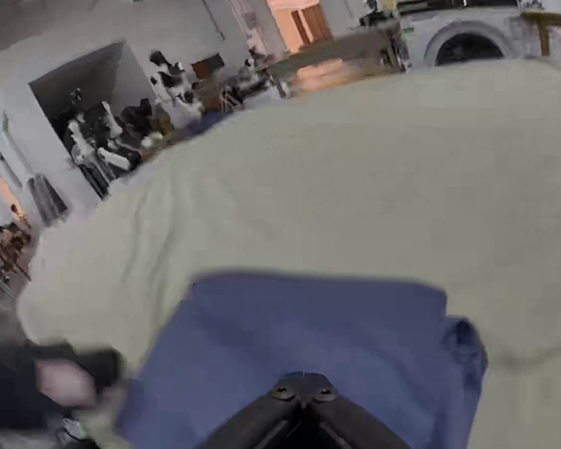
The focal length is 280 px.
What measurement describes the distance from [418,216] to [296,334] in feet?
0.520

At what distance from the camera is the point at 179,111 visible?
378.7cm

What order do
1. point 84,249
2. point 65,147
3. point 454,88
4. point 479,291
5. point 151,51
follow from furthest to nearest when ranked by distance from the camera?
1. point 151,51
2. point 65,147
3. point 84,249
4. point 454,88
5. point 479,291

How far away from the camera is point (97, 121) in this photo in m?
2.627

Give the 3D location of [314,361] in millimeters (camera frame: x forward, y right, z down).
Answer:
(172, 21, 90)

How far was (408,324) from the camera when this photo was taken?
0.165 m

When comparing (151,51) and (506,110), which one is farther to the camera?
(151,51)

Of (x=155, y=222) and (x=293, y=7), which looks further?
(x=293, y=7)

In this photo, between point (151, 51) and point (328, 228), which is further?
point (151, 51)

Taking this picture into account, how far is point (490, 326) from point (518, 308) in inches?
1.03

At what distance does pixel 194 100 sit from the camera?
3728mm

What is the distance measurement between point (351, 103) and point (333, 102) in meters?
0.097

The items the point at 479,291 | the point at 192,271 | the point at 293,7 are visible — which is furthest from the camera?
the point at 293,7

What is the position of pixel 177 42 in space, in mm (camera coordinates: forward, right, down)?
(4679, -2063, -3602)

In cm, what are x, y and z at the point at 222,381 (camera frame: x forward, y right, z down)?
(18.6, -4.5, 11.5)

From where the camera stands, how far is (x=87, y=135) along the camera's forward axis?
253.8 cm

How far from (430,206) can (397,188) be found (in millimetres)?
54

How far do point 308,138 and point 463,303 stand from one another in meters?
0.444

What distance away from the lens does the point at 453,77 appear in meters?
0.589

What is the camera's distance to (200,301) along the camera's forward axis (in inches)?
10.40

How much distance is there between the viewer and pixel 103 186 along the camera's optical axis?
3.556 metres

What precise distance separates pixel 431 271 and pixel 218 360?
18.1cm

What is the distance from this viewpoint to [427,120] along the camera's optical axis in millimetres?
416
